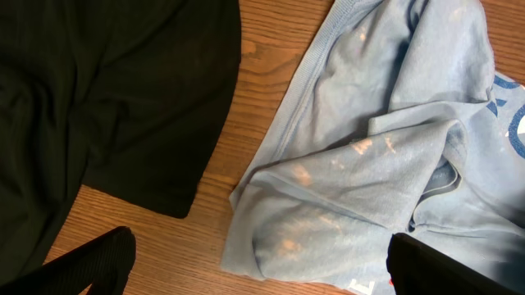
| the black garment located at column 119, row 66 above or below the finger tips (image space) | Above |
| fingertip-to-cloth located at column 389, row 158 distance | 14 cm |
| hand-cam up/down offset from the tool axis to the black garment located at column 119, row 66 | 3 cm up |
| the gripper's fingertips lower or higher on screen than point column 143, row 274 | Higher |
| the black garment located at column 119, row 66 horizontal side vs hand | Left |
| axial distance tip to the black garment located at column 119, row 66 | 17 cm |
